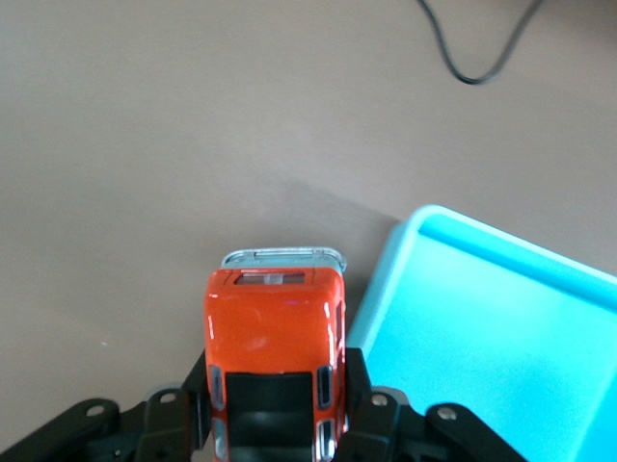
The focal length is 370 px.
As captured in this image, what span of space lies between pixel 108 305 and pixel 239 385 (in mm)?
252

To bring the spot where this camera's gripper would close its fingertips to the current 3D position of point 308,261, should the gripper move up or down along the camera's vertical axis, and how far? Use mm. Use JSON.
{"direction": "up", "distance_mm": 49}

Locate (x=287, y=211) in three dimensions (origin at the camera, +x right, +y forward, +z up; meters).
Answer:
(-0.019, 0.315, 0.018)

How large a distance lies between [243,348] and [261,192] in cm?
21.1

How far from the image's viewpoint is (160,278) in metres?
0.317

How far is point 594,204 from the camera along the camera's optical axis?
311 millimetres

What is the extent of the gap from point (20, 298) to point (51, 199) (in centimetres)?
9.0

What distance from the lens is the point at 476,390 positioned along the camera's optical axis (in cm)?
31.8

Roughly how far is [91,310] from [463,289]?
31.9 cm

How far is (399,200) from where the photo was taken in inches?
12.33

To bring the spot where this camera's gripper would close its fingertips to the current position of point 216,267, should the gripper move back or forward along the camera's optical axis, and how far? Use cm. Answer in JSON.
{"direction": "forward", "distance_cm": 15.3}

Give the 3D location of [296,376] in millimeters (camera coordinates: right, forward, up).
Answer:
(-5, 117, -46)

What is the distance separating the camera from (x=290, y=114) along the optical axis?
0.312m

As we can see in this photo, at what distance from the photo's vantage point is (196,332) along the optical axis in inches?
12.52

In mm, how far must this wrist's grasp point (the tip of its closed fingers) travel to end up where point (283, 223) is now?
166

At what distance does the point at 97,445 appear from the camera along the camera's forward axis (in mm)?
99

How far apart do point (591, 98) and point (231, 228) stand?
321mm

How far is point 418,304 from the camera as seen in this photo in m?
0.317

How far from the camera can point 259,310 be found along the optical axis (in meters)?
0.116

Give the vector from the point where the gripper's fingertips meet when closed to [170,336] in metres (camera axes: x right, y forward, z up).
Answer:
(-0.110, 0.155, -0.029)

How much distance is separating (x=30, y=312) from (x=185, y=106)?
0.223 meters

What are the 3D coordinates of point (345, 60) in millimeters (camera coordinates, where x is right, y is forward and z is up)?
(29, 311, 144)
